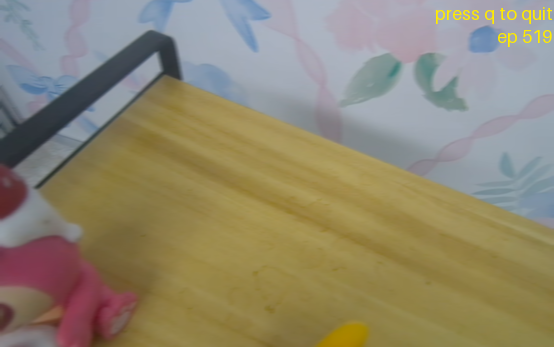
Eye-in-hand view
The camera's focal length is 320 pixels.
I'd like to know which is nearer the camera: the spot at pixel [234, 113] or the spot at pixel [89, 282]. It's the spot at pixel [89, 282].
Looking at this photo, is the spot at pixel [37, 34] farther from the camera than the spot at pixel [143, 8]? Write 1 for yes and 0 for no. 1
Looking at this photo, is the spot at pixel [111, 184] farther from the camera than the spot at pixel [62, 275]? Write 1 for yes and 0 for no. 1
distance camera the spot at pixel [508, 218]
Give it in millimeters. Its depth is about 158 mm.
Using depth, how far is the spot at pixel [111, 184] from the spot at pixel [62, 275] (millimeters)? Close to 72 mm.
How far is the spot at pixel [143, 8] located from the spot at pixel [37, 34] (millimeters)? That's roughly 200 mm.
